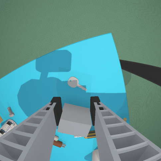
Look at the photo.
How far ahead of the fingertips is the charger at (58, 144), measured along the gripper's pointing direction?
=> That'd be 11.6 cm.
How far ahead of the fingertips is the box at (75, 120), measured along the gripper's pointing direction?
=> That'd be 6.5 cm.
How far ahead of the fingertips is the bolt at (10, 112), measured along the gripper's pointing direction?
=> That'd be 12.5 cm.
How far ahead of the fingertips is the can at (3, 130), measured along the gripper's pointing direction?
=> That'd be 7.1 cm.
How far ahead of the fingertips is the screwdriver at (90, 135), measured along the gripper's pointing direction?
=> That'd be 11.1 cm.
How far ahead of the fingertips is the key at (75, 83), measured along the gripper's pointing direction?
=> That'd be 12.9 cm.
